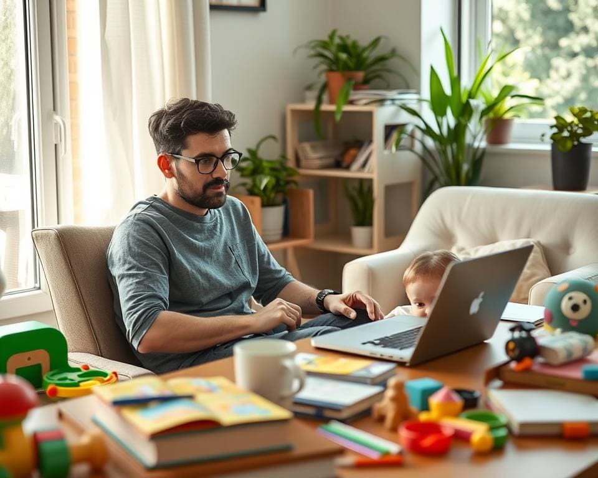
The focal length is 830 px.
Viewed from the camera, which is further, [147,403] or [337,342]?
[337,342]

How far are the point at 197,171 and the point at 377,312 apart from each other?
615 mm

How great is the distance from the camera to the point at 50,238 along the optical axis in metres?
2.19

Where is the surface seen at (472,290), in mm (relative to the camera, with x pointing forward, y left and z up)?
(1459, -304, -91)

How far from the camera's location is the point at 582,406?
1240 mm

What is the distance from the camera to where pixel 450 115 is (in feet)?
13.3

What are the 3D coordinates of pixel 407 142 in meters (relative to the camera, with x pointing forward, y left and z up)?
(3.96, -0.51, 0.46)

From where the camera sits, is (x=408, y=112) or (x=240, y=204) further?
(x=408, y=112)

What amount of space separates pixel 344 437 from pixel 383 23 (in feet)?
10.4

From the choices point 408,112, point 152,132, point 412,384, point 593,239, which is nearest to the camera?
point 412,384

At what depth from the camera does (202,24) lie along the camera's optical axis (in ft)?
10.7

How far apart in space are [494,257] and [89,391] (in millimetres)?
998

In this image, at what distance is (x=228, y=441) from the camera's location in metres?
0.98

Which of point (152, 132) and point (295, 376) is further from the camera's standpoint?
point (152, 132)

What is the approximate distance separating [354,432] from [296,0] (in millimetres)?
3262

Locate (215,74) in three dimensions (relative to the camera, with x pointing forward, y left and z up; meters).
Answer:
(3.74, 0.38, 0.74)

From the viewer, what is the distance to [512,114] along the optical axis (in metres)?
3.91

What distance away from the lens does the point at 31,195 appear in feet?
10.3

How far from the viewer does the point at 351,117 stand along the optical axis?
4.20m

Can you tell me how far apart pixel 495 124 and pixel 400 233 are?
73 cm

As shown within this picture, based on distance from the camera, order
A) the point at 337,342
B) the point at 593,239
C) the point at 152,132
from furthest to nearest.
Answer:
the point at 593,239, the point at 152,132, the point at 337,342

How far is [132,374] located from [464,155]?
2.35 m

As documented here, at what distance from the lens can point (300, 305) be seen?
8.11 ft
